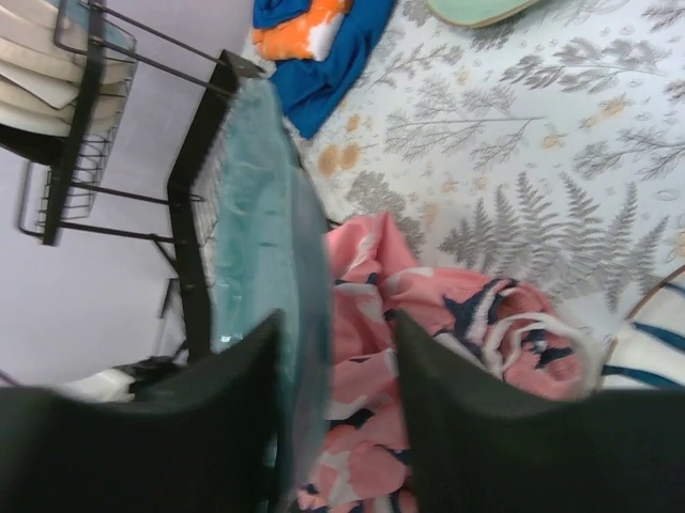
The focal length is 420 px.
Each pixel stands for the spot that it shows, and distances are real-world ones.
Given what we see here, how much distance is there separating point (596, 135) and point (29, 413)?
1.032 feet

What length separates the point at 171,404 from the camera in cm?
6.5

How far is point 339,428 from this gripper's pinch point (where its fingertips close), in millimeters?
181

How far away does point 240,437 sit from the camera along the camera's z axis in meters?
0.09

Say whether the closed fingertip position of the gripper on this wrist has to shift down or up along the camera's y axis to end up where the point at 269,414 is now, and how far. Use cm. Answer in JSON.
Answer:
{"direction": "down", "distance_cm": 2.5}

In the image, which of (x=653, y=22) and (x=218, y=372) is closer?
(x=218, y=372)

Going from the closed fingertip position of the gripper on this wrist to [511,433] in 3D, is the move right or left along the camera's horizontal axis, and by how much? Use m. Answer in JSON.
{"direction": "right", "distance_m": 0.021}

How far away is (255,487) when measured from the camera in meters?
0.10

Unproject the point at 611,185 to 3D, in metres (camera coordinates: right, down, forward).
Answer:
(0.166, -0.047, 0.257)

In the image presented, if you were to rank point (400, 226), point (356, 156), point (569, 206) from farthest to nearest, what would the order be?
point (356, 156)
point (400, 226)
point (569, 206)

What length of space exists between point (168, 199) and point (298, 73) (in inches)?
14.88

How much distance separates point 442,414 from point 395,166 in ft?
1.15

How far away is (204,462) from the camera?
2.66 inches

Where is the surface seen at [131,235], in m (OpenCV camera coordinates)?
(-0.418, -0.051, 0.824)

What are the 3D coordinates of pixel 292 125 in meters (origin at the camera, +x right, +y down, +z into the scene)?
(-0.068, -0.183, 0.565)

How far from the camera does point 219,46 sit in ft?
2.52

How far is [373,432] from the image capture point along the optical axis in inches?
11.12

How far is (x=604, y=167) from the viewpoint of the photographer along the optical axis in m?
0.26

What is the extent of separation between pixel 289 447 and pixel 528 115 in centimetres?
29.1

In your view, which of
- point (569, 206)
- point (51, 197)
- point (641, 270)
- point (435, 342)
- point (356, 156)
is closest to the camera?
point (435, 342)

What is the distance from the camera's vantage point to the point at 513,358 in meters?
0.26

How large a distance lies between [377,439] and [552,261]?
0.17 metres

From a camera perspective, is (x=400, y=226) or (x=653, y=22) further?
(x=400, y=226)

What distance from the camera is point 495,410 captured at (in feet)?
0.19

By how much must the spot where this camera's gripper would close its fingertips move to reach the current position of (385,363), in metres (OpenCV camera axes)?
(0.029, 0.046, 0.116)

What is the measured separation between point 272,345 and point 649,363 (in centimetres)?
21.2

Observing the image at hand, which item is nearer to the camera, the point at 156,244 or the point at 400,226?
the point at 400,226
